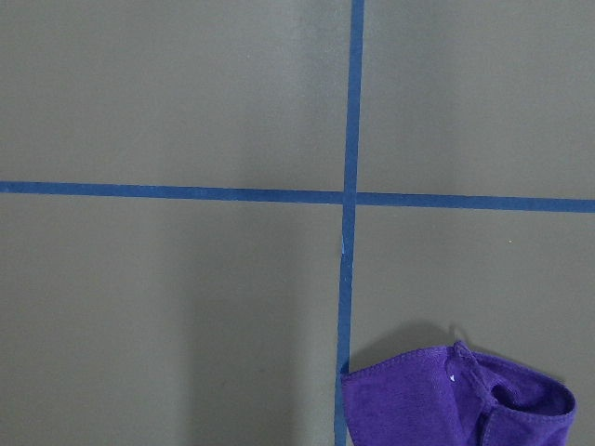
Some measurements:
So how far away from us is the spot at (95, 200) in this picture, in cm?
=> 35.7 centimetres or so.
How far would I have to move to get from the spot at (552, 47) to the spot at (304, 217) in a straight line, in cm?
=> Estimated: 23.6 centimetres.
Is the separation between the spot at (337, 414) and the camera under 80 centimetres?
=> yes
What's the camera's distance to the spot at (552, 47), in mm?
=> Somewhere near 336 millimetres.
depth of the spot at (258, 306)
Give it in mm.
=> The depth is 343 millimetres.
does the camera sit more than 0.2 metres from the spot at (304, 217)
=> yes
